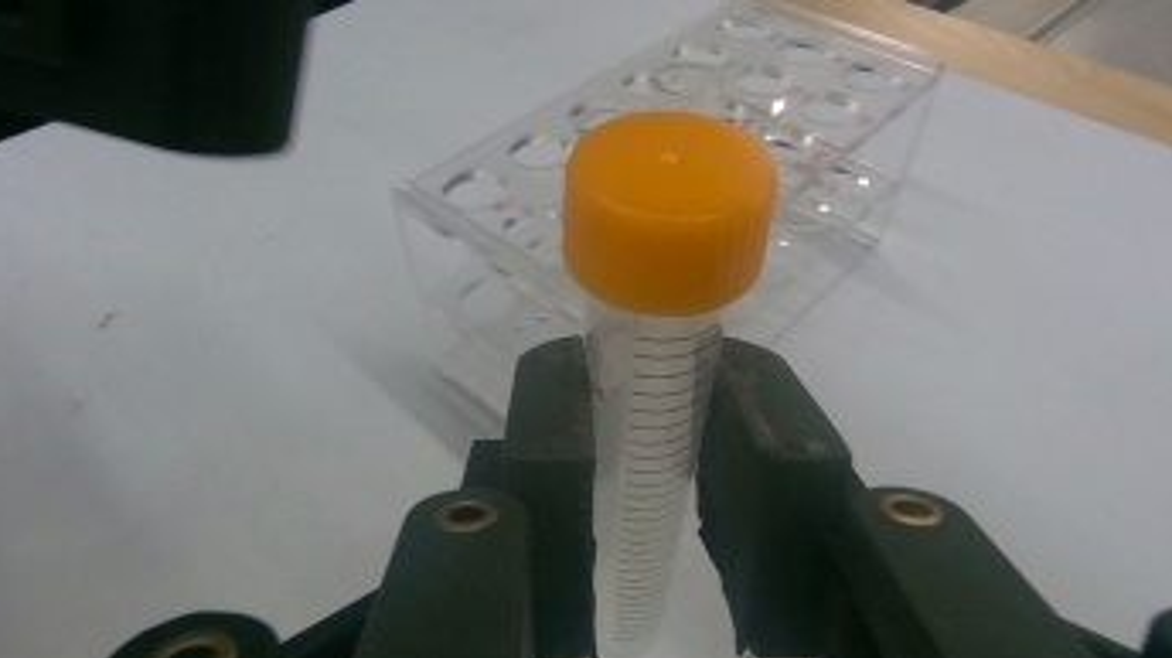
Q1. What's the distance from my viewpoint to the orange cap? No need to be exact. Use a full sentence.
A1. The camera's distance to the orange cap comes out to 61mm.

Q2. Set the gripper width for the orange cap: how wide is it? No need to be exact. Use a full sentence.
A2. To grasp the orange cap, the gripper must open about 17mm.

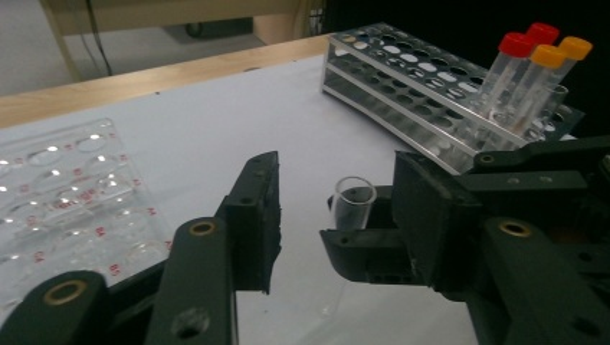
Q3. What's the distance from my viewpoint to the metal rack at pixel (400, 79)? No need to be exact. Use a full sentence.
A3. The camera's distance to the metal rack at pixel (400, 79) comes out to 307mm.

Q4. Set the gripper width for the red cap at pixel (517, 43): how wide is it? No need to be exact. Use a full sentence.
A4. To grasp the red cap at pixel (517, 43), the gripper must open about 21mm.

